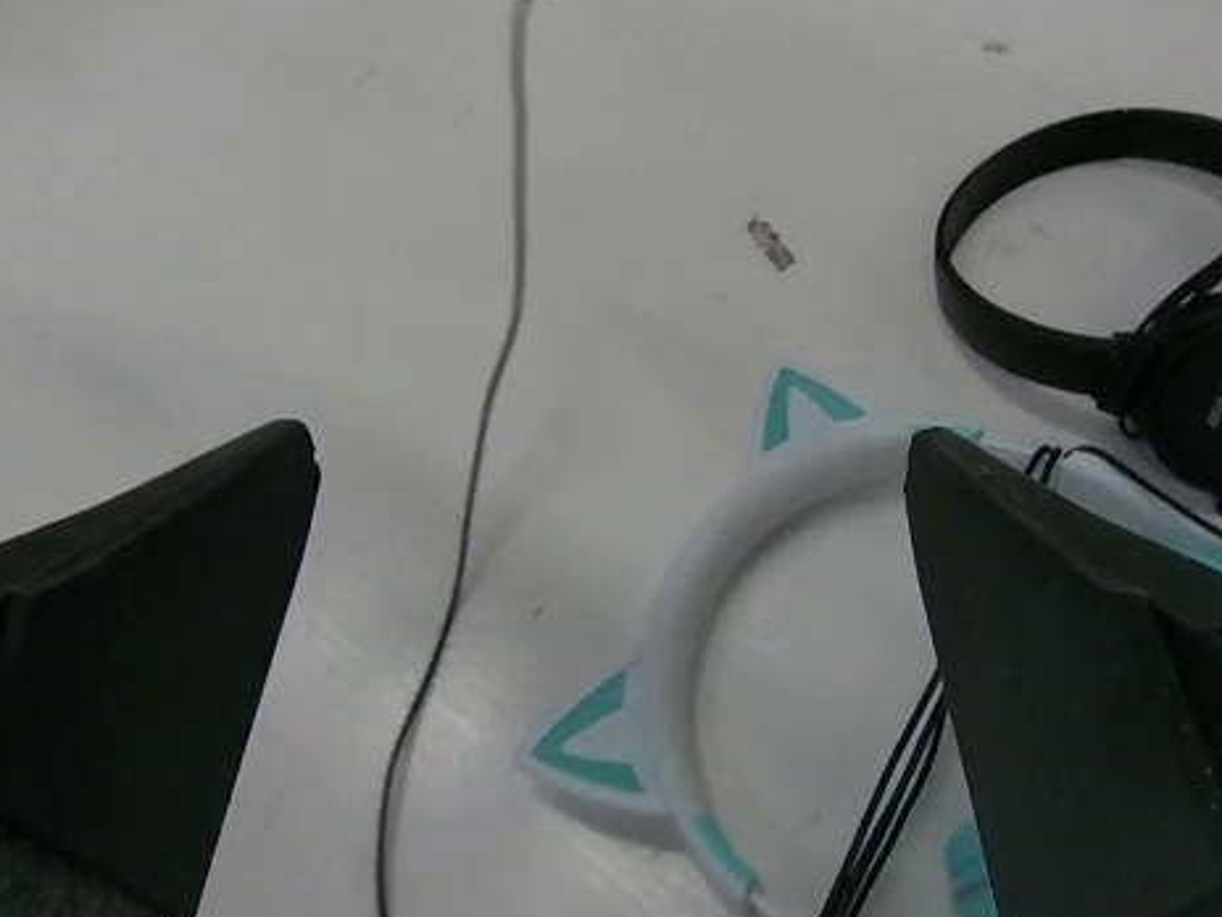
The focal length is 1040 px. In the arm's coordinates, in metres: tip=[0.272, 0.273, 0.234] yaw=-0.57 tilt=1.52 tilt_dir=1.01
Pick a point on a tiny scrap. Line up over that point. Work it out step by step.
Tiny scrap: at (772, 243)
Going straight down, the gripper lands at: (705, 783)
Offset right in the picture ~ 0.035 m
Offset up in the picture ~ 0.223 m
Picture right, in the arm's axes = (cos(yaw), sin(yaw)) = (cos(-0.57), sin(-0.57)) = (0.842, -0.540)
Picture up, in the arm's axes = (-sin(yaw), cos(yaw)) = (0.540, 0.842)
Move = offset right * picture right + offset up * picture up = 0.035 * (0.842, -0.540) + 0.223 * (0.540, 0.842) = (0.150, 0.169) m
Goal = tip + move = (0.272, 0.273) + (0.150, 0.169) = (0.422, 0.442) m
Length of the move = sqrt(0.150**2 + 0.169**2) = 0.226 m
Lined up before the move (within 0.02 m)? 0.226 >= 0.02, so no
